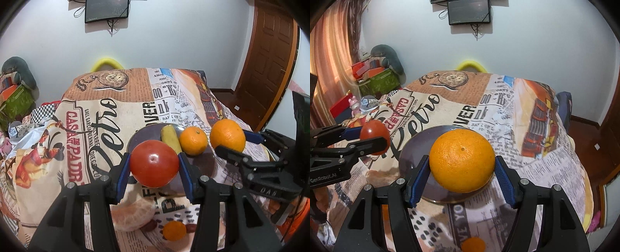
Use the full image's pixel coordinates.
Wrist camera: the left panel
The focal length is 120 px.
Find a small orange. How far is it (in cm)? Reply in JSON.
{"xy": [193, 140], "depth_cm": 23.7}
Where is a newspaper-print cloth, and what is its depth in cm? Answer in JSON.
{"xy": [108, 120], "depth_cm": 30.6}
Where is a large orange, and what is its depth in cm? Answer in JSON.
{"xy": [227, 135], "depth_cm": 13.9}
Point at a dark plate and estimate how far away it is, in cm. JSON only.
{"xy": [203, 165], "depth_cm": 23.8}
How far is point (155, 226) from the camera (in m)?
0.145
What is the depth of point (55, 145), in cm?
21.1
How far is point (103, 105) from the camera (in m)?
0.341
